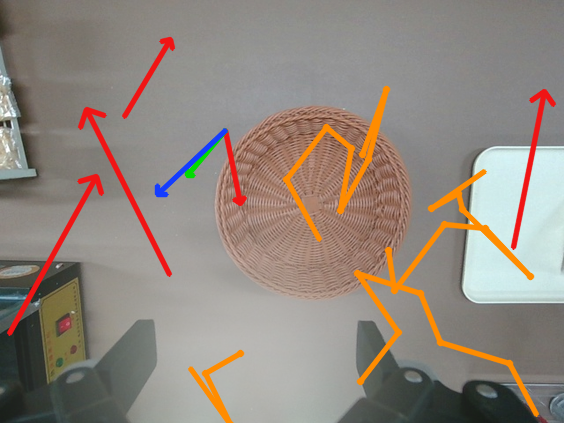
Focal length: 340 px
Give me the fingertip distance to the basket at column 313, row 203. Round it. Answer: 40 cm
